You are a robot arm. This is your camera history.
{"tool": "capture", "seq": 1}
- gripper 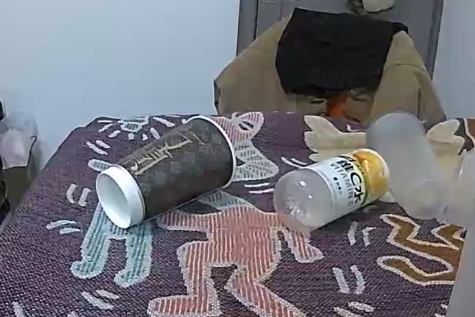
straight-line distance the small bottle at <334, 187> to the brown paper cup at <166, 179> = 16.5 cm
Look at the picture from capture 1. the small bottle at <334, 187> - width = 6.0 cm
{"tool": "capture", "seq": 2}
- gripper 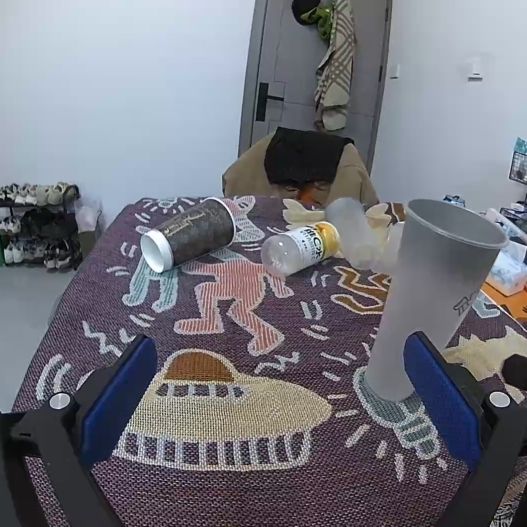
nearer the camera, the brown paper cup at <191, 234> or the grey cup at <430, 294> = the grey cup
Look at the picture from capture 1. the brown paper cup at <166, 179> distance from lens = 43.7 cm
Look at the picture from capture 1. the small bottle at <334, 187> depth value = 45.0 cm
